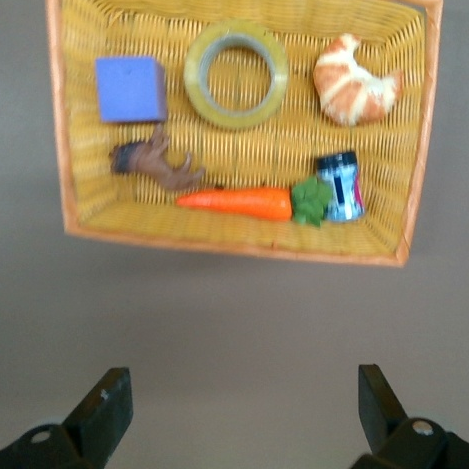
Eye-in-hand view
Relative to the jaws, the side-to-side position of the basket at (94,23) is 17.9 cm left.
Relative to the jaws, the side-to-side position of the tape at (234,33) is 2.5 cm left.
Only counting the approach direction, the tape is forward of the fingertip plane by 26.4 cm.
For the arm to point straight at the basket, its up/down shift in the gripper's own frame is 25.5 cm up.
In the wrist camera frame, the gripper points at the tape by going up.
